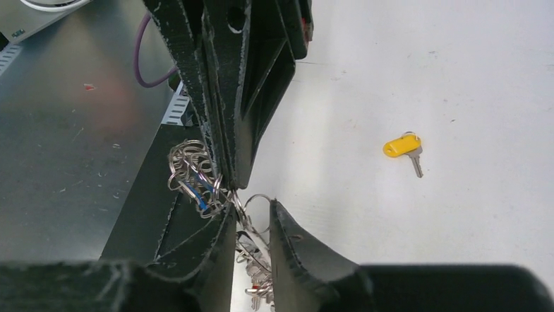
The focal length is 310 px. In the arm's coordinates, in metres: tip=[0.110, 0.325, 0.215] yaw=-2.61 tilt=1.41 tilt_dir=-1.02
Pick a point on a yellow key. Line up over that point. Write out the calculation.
Yellow key: at (407, 143)
Where the gripper would land: (270, 286)
Offset right in the picture ≈ 0.177 m
Offset up in the picture ≈ 0.165 m
Picture right, in the arm's axes = (cos(yaw), sin(yaw)) = (cos(-2.61), sin(-2.61)) = (-0.862, -0.507)
Picture up, in the arm's axes = (-sin(yaw), cos(yaw)) = (0.507, -0.862)
Move = offset right · picture right + offset up · picture up = 0.177 · (-0.862, -0.507) + 0.165 · (0.507, -0.862) = (-0.069, -0.232) m
New position = tip + move = (0.110, 0.325) + (-0.069, -0.232) = (0.041, 0.093) m
Distance to move = √((-0.069)² + (-0.232)²) = 0.242 m
Lined up before the move (within 0.02 m)? 0.242 ≥ 0.02, so no
